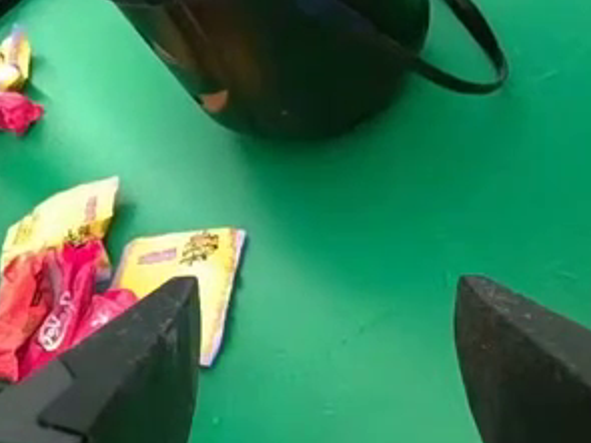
(1) camera to pixel (127,219) distance pls
(in cm) Answer in a sentence.
Solution: The depth is 39.9 centimeters.
(2) Taking 17 centimeters as the threshold, is pixel (441,337) beyond it from the camera?
Solution: Yes
(3) Work out how far pixel (67,179) is from the camera's viewpoint. (in cm) Tell me briefly.
Solution: Estimated at 44.6 centimeters.
(4) Compute the depth of pixel (529,151) in camera coordinates. (in cm) Answer in a sentence.
Solution: I'd say 32.3 centimeters.
(5) How far away from the viewer does pixel (553,297) sit in cm? Tell me briefly.
Solution: 27.8 centimeters, roughly.
(6) Guess how far pixel (33,305) is from the lens. (in cm) Tell me briefly.
Solution: 35.3 centimeters or so.
(7) From the camera's point of view, is pixel (583,125) more than 10 centimeters away?
Solution: Yes
